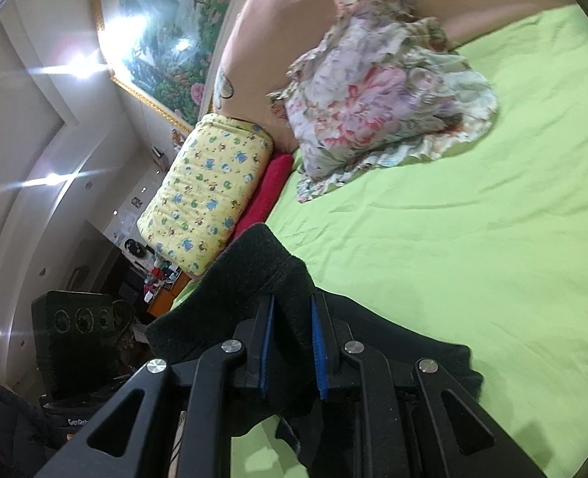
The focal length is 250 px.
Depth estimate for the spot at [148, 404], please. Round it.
5 centimetres.

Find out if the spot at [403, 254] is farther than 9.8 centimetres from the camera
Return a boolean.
True

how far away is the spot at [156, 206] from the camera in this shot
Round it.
72 centimetres.

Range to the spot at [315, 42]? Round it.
33 centimetres.

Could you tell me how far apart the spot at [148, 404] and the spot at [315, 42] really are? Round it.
49 centimetres.

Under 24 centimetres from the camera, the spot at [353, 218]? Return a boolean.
False

